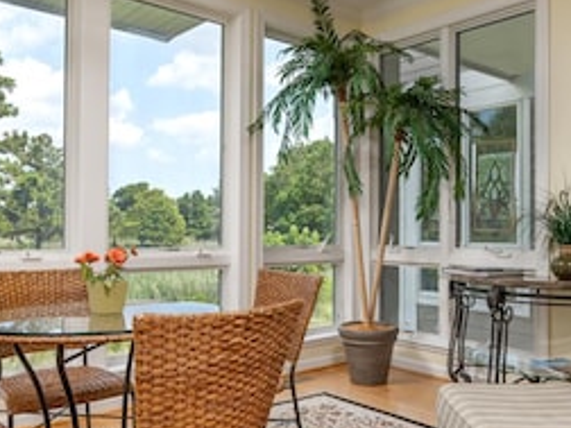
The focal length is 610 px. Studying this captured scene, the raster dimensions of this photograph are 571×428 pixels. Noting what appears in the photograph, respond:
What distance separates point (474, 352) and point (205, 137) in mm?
2319

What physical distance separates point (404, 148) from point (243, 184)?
1.13 meters

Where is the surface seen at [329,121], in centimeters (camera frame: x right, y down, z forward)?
(38, -74, 484)

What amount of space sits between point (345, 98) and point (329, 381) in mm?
1974

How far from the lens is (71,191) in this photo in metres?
3.65

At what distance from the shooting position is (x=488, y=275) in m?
3.61

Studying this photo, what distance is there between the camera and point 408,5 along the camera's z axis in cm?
462

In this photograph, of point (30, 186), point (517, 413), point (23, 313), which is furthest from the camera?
point (30, 186)

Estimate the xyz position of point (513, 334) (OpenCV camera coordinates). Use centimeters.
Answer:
(151, 79, 385)

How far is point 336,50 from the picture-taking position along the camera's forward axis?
411cm

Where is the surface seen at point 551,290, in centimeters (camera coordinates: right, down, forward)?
(144, 41, 313)

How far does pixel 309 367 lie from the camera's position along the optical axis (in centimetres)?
455

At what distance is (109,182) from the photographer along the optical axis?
3771 mm

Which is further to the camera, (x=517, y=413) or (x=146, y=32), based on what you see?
(x=146, y=32)

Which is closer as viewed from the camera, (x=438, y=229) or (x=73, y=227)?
(x=73, y=227)

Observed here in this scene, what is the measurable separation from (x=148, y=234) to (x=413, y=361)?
2.14 meters

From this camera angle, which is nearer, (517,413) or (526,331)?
(517,413)

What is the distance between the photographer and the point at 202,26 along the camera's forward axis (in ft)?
14.0

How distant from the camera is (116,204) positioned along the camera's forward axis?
383 cm

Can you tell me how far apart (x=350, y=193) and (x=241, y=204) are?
0.79m

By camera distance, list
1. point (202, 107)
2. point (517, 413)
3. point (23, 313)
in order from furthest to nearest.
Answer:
point (202, 107), point (23, 313), point (517, 413)

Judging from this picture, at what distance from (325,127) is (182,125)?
1.19 m

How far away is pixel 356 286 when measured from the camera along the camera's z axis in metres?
4.78
